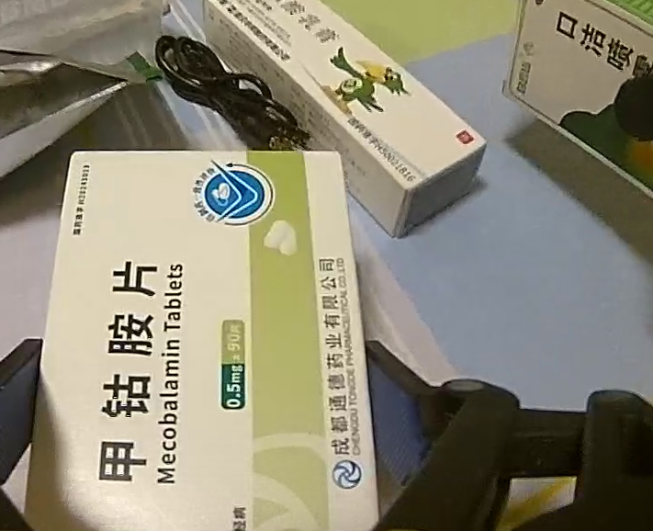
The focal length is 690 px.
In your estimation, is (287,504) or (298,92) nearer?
(287,504)

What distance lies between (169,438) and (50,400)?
0.025m

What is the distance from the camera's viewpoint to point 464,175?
0.233 meters

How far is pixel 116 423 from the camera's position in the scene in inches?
5.01

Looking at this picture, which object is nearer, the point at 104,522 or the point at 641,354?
the point at 104,522

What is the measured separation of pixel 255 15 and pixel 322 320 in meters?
0.156

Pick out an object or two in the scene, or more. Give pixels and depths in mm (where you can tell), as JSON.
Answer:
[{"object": "black cable", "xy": [227, 95]}, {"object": "clear case", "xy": [52, 12]}, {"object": "white ointment box", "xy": [342, 95], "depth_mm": 233}, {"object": "Mecobalamin box", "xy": [208, 329], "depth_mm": 140}]

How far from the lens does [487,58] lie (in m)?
0.293

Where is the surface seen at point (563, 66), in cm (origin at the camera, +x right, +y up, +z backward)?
(7.8, 6.1, -20.5)

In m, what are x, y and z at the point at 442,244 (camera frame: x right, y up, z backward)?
(0.040, 0.007, -0.235)

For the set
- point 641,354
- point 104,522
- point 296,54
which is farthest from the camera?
point 296,54

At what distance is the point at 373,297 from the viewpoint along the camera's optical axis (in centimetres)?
22.2

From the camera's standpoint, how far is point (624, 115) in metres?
0.177

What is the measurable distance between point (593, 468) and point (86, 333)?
0.101 meters

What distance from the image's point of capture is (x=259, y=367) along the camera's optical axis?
5.43 inches

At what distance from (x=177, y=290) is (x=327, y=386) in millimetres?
38

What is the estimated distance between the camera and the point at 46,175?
0.234 meters

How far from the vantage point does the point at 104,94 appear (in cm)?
19.4
